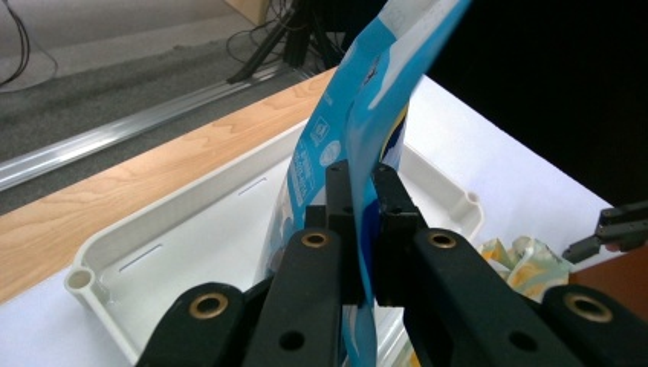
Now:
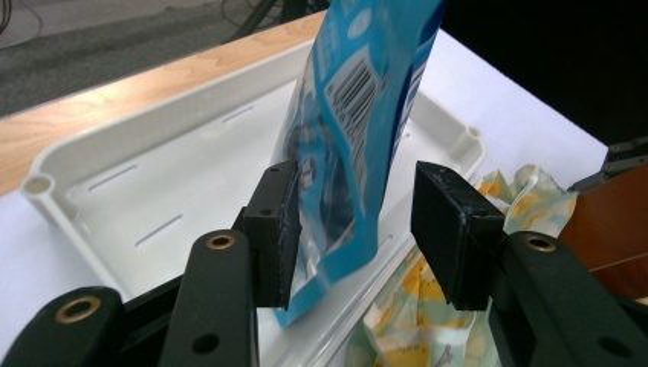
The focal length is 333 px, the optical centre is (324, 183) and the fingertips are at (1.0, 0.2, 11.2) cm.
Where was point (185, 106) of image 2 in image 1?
[206, 187]
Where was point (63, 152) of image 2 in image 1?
[100, 243]
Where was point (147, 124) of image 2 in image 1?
[172, 206]
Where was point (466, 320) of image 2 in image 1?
out of view
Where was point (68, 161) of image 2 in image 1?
[103, 248]
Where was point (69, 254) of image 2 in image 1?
[102, 338]
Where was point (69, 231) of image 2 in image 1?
[103, 316]
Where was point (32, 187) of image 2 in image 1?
[75, 282]
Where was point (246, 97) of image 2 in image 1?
[260, 169]
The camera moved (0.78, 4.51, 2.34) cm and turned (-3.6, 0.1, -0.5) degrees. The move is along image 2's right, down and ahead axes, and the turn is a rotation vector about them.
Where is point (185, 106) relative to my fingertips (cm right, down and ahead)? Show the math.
In image 1: (206, 187)
Lens distortion: small
With the camera's turn undone = (206, 187) rotated by (3.6, -0.1, 0.5) degrees = (205, 165)
Disparity in y = 165 - 106 = 59 px
Pixels from centre = 165 - 183 = -18 px
Depth = (focal length * move down - pixels from centre * move ahead) / disparity = (333 * 4.51 - (-18) * 2.34) / 59 = (1501.83 - (-42.12)) / 59 = 1543.95 / 59 = 26.2 cm
Right of the camera = (x - centre x) * depth / focal length = (185 - 324) * 26.2 / 333 = -10.9 cm
Down from the camera = (y - centre y) * depth / focal length = (106 - 183) * 26.2 / 333 = -6.1 cm
From the fingertips = (right, down, depth) - fingertips = (-10.9, -6.1, 26.2) - (1.0, 0.2, 11.2) = (-11.9, -6.3, 15.0) cm
Between the fingers? no
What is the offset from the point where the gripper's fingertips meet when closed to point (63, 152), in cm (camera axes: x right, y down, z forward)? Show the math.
In image 1: (100, 243)
Lens distortion: small
With the camera's turn undone = (100, 243) rotated by (3.6, -0.1, 0.5) degrees = (101, 220)
Disparity in y = 220 - 152 = 68 px
Pixels from centre = 220 - 183 = 37 px
Depth = (focal length * move down - pixels from centre * move ahead) / disparity = (333 * 4.51 - 37 * 2.34) / 68 = (1501.83 - 86.58) / 68 = 1415.25 / 68 = 20.8 cm
Right of the camera: about -16.5 cm
Down from the camera: about -2.0 cm
From the fingertips = (right, down, depth) - fingertips = (-16.5, -2.0, 20.8) - (1.0, 0.2, 11.2) = (-17.5, -2.2, 9.6) cm
Between the fingers? no
